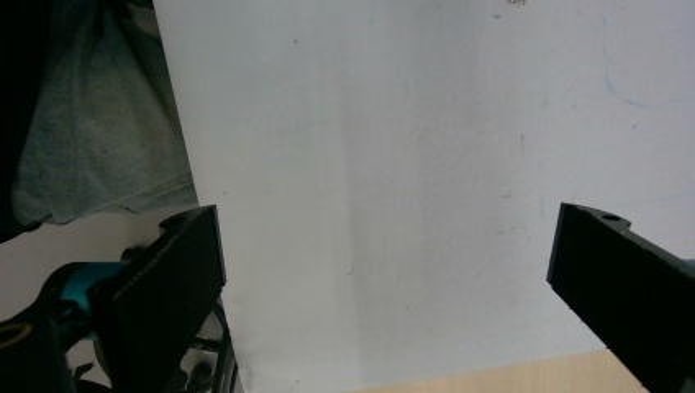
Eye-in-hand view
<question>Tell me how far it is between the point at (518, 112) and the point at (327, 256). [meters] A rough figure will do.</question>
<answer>I get 0.17 meters.</answer>
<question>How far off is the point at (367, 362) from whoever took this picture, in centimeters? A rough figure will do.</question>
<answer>I'd say 28 centimeters.</answer>
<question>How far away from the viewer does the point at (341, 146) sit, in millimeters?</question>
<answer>I'd estimate 251 millimeters.</answer>
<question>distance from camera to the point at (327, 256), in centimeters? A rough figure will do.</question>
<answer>The point at (327, 256) sits about 27 centimeters away.</answer>
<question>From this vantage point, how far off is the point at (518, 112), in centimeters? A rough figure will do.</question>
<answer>25 centimeters or so.</answer>
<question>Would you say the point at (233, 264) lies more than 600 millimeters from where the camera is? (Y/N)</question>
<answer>N</answer>
